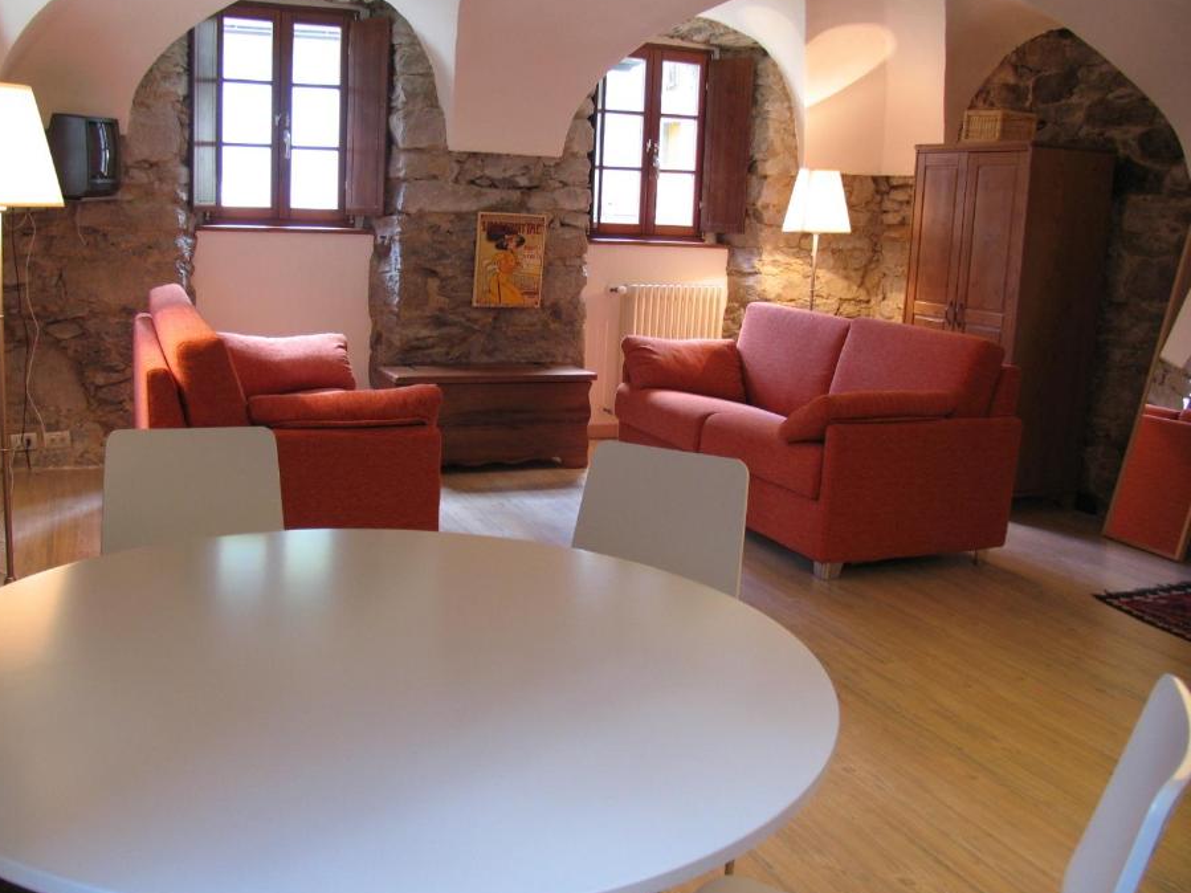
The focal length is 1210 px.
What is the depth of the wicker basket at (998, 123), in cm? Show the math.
Opposite edges: (961, 125), (1037, 125)
True span ≈ 39.2 cm
Span in pixels = 1037 − 961 = 76 px
Distance = focal length × true span / span in pixels = 1210 × 39.2 / 76 = 624.1 cm
